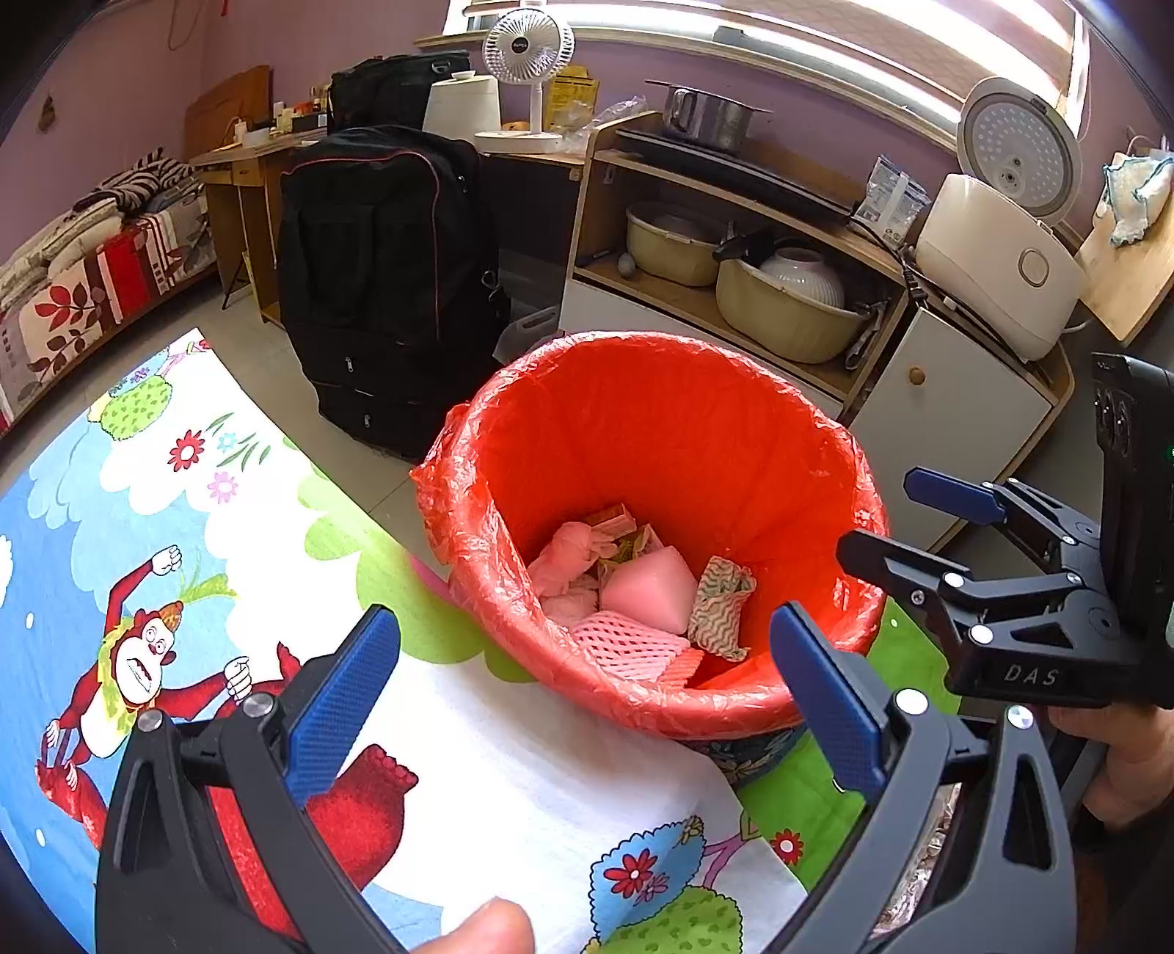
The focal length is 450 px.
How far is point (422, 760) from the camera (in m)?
0.156
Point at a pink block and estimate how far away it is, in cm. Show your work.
Position in the image: (650, 587)
Opposite edges: (614, 571), (695, 597)
Apparent size = sqrt((695 - 614)^2 + (597 - 571)^2) = 85 px
Real size: about 7.3 cm
Depth = focal length * real size / apparent size = 450 * 7.3 / 85 = 38.6 cm
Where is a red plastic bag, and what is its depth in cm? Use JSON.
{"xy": [734, 410], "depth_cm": 32.7}
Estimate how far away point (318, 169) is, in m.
0.548
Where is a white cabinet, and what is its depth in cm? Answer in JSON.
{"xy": [946, 410], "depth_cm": 45.3}
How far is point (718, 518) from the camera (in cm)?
38.8
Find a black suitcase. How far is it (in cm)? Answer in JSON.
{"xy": [388, 279], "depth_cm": 68.4}
